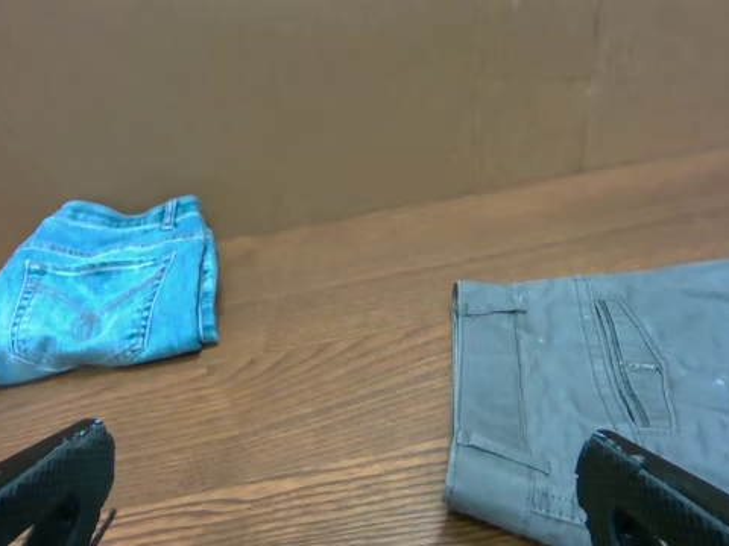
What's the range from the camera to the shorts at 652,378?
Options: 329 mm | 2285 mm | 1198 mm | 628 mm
329 mm
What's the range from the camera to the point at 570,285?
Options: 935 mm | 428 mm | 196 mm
428 mm
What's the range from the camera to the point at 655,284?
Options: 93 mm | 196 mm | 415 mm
415 mm
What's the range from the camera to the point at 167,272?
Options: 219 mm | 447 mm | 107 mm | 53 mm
447 mm
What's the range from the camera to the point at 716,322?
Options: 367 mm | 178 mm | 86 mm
367 mm
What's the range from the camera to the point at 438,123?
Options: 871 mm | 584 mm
584 mm
